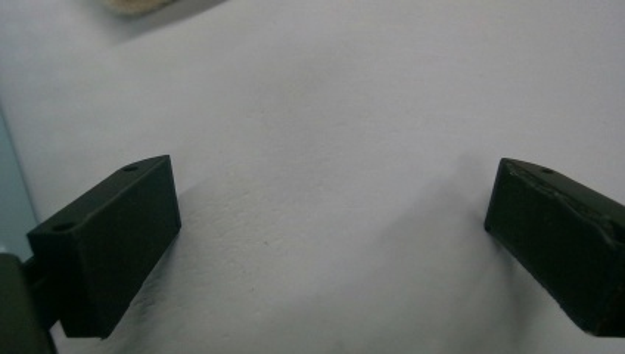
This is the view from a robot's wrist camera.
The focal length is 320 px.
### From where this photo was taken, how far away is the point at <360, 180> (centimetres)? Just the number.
10.4

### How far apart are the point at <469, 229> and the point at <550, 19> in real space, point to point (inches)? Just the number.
4.3

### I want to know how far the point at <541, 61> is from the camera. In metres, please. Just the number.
0.129

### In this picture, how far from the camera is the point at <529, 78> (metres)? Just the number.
0.125

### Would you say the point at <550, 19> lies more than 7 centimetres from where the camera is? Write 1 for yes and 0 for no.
1

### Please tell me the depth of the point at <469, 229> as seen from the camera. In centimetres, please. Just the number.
9.9

